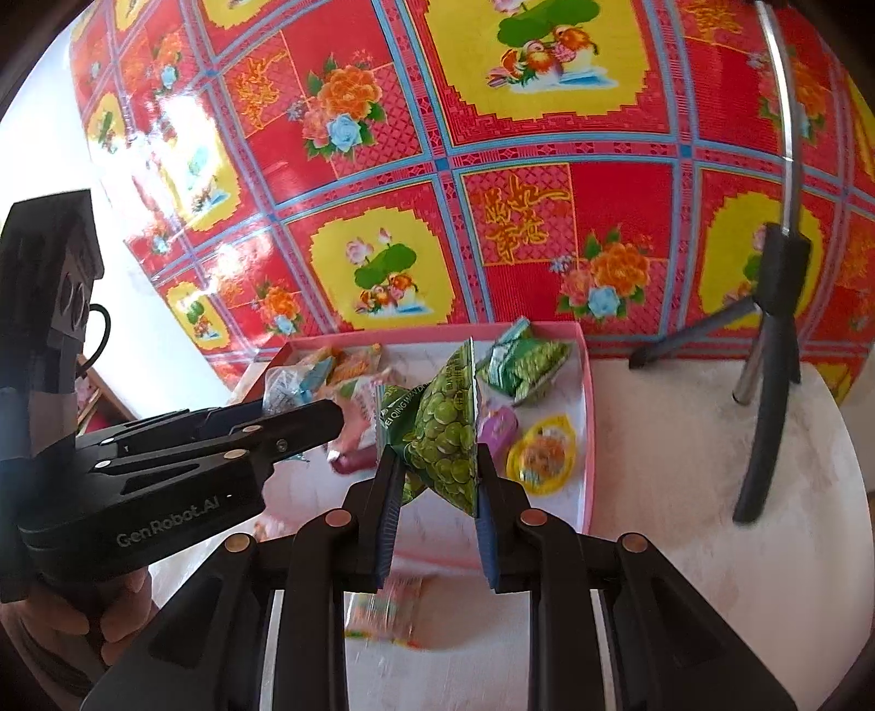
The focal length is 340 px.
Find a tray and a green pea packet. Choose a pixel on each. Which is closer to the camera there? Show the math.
Tray: at (436, 536), depth ≈ 17.5 cm
Green pea packet: at (520, 366), depth ≈ 21.6 cm
Compare the depths: 17.5 < 21.6
Answer: tray
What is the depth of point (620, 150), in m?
0.138
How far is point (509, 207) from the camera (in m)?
0.186
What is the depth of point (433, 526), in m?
0.180
